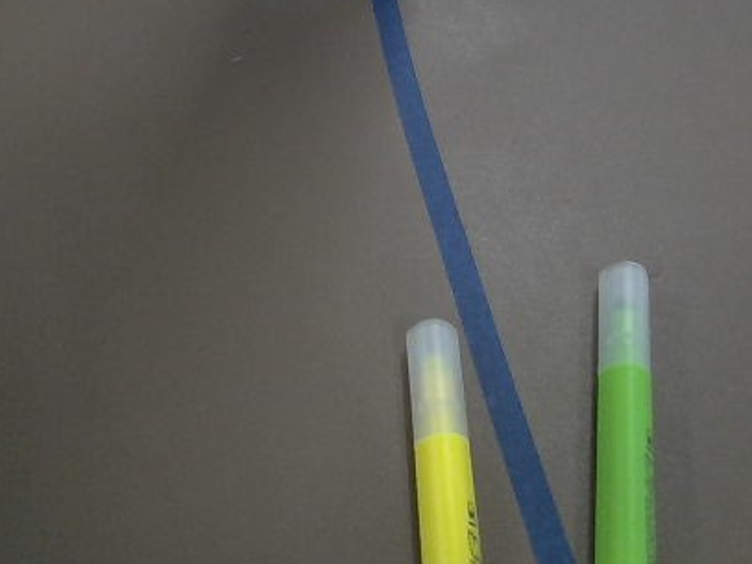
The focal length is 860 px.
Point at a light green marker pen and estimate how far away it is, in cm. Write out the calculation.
Position in the image: (625, 498)
Edge pixels: (597, 473), (653, 473)
Apparent size = 653 - 597 = 56 px
True size: about 1.5 cm
Depth = focal length * true size / apparent size = 860 * 1.5 / 56 = 23.0 cm
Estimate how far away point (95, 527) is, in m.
0.230
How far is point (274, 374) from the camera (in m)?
0.257
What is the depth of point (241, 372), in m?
0.257
